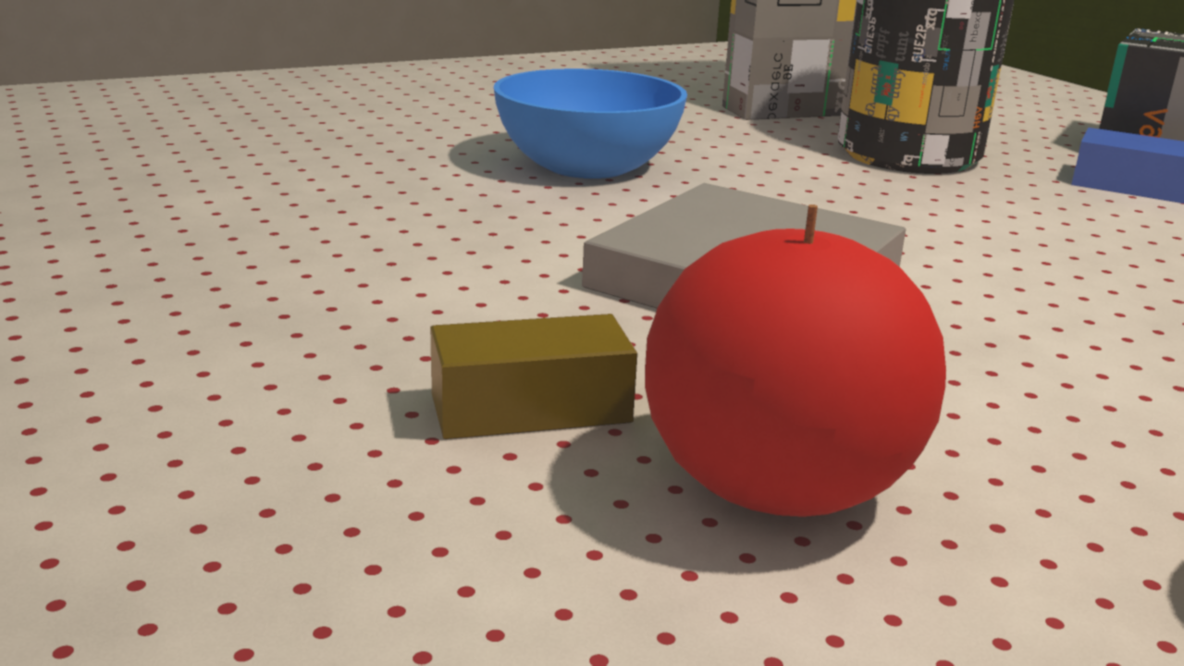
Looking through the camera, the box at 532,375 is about 346 mm away.
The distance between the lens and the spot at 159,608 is 271 mm.
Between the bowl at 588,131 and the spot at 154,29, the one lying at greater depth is the spot at 154,29.
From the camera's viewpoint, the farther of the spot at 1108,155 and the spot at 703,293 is the spot at 1108,155.
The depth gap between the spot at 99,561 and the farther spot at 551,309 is 156 mm.
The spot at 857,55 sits 634 mm from the camera.
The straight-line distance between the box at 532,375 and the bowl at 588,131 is 246 mm.
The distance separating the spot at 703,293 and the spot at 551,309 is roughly 156 mm.
